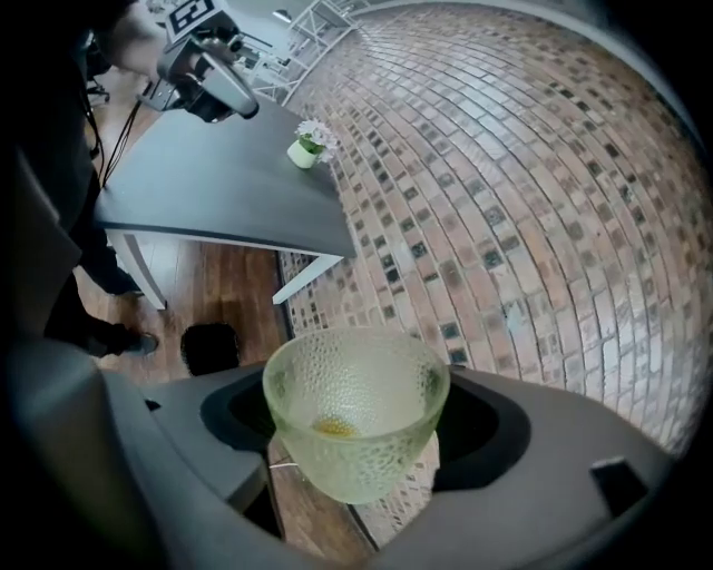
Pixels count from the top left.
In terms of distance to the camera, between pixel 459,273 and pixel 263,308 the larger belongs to pixel 263,308.
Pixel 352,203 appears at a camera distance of 70.9 cm.
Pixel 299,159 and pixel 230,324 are 96.7 cm apart.
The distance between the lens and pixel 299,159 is 61.2 cm.
